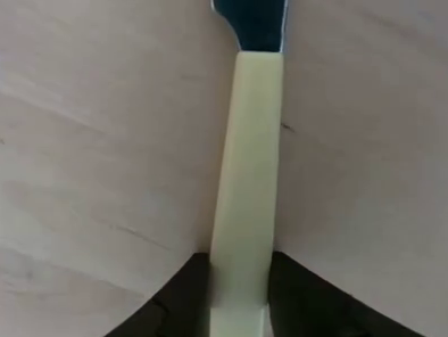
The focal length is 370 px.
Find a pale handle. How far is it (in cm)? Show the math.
Position in the image: (242, 236)
Edges: (214, 227), (273, 232)
Apparent size = √((273 − 214)² + (232 − 227)²) = 59 px
Real size ≈ 1.4 cm
Depth = focal length × real size / apparent size = 370 × 1.4 / 59 = 8.8 cm
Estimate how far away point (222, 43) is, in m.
0.075
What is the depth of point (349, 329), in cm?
6.2
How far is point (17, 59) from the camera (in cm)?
7.6
